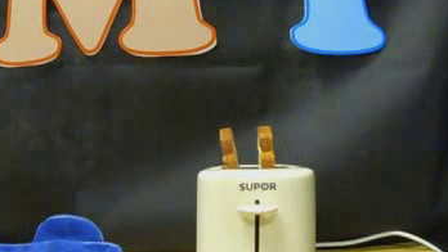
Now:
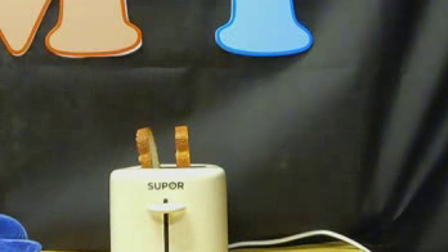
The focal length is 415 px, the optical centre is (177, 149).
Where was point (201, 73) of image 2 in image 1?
[277, 72]
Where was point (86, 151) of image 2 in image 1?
[162, 151]
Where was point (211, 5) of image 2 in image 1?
[284, 4]
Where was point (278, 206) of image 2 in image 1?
[356, 206]
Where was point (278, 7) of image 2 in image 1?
[351, 4]
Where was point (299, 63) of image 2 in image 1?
[374, 62]
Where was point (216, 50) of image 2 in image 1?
[292, 49]
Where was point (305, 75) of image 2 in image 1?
[381, 73]
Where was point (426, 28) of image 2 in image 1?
out of view
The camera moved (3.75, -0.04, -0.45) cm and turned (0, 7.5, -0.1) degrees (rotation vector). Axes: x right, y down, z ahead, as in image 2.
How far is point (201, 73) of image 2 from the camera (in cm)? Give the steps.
Match in image 1: (277, 72)
Lens distortion: too large to triangulate
Estimated depth ≈ 66.8 cm
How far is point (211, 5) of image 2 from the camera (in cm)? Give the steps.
Match in image 1: (284, 4)
Lens distortion: too large to triangulate
Estimated depth ≈ 66.2 cm
